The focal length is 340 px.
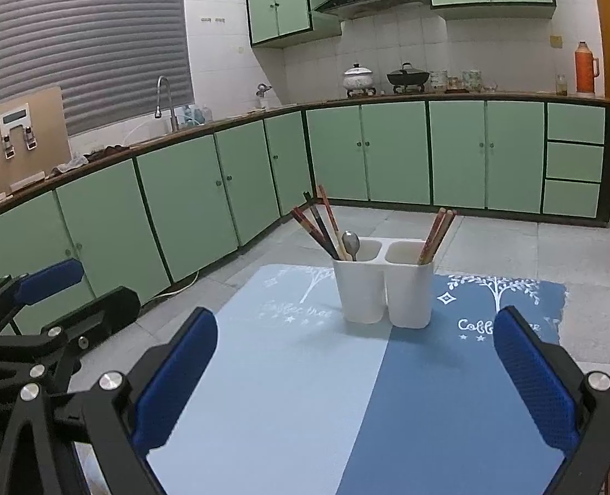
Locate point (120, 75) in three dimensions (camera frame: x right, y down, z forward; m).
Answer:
(-1.218, -1.031, 1.700)

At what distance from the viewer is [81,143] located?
161.8 centimetres

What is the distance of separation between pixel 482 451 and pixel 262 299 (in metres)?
0.470

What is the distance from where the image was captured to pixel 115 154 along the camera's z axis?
1387 mm

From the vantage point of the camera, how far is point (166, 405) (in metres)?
0.086

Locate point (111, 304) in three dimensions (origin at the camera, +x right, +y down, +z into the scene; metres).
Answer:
(-0.092, 0.028, 0.140)

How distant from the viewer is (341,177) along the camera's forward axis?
8.006 ft

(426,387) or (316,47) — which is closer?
(426,387)

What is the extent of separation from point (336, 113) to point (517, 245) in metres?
1.478

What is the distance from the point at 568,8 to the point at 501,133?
1176 mm

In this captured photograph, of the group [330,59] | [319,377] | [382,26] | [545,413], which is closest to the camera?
[545,413]

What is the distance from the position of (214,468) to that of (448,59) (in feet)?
8.597

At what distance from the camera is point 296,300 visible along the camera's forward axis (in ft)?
2.056

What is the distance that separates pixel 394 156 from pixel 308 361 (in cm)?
190.3

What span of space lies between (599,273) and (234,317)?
63.00 inches

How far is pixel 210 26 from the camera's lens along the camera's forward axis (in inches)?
83.79

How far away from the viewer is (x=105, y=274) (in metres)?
1.398

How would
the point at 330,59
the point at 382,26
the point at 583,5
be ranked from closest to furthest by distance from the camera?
the point at 583,5 < the point at 382,26 < the point at 330,59

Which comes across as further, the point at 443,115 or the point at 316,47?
the point at 316,47

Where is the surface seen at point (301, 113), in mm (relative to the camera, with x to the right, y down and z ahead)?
(-43, -991, 2375)

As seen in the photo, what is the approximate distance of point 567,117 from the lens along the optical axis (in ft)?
4.398

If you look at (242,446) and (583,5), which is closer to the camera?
(242,446)

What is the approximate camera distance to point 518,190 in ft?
5.642
